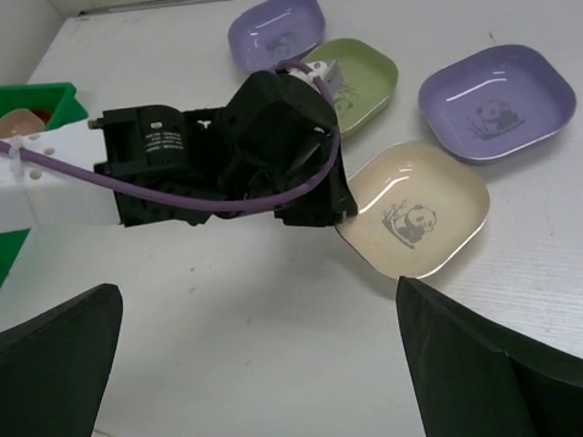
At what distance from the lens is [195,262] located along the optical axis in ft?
1.94

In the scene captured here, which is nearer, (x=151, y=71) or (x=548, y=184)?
(x=548, y=184)

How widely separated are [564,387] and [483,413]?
25 millimetres

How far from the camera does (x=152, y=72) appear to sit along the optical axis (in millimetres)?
803

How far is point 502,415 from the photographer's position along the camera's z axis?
0.08 metres

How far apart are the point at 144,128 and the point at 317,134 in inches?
4.77

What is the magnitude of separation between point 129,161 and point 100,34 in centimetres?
72.3

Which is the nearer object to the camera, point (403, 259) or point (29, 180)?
point (29, 180)

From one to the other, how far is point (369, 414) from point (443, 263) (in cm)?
16.4

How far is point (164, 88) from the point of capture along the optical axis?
0.77 metres

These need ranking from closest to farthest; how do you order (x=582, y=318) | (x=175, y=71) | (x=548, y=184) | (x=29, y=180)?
(x=29, y=180)
(x=582, y=318)
(x=548, y=184)
(x=175, y=71)

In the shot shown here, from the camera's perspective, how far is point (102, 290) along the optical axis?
133mm

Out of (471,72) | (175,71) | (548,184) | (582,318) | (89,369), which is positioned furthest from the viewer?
(175,71)

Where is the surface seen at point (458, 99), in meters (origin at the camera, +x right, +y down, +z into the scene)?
(0.197, -0.141, 0.577)

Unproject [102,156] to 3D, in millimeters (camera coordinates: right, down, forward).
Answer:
(-126, -41, 318)

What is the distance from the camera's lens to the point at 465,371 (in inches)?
3.81

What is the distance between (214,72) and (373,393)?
53.1cm

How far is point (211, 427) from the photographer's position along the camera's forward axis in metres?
0.49

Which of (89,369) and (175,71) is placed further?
(175,71)

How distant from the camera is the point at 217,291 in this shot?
562mm

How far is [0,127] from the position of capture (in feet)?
2.64

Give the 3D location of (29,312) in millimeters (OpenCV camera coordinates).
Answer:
(-359, 128, 640)

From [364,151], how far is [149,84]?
1.335ft
